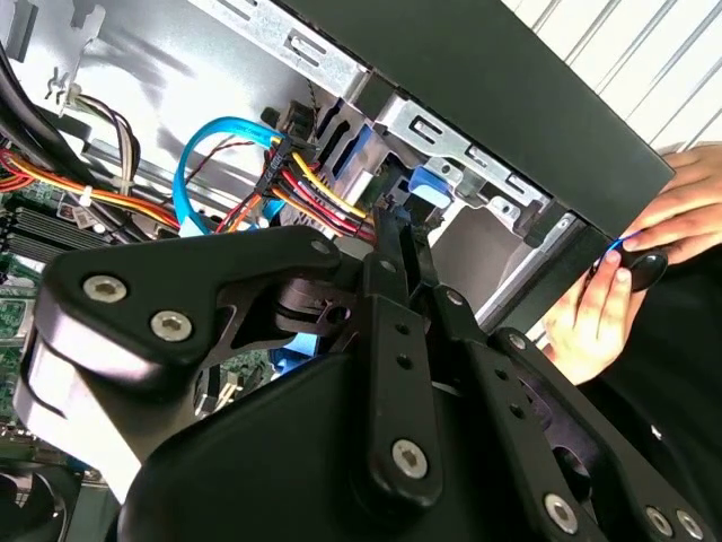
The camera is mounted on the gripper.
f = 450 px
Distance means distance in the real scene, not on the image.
Q1. How long would a straight line from the spot at (x=578, y=199) to the spot at (x=554, y=96) be? No need to be exact.
A1. 5 centimetres

Q2. How far is the spot at (x=65, y=122) from me, looking through this camera? No need to be exact.
A2. 27 centimetres

Q3. What's the distance from my viewpoint to the spot at (x=578, y=199)? No need to be exact.
A3. 18 centimetres

